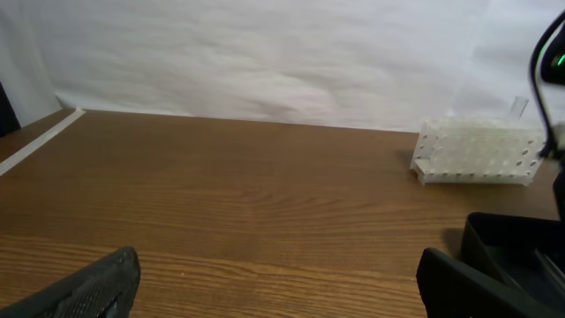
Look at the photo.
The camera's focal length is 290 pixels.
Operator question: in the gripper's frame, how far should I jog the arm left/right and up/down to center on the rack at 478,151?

Shift 27.9 centimeters right and 10.4 centimeters down.

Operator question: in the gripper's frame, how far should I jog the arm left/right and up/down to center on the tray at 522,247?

Shift 27.2 centimeters right and 16.2 centimeters down.

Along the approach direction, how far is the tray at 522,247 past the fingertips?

Something like 19.4 centimeters.

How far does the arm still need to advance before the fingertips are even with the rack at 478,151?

About 33.1 centimeters.

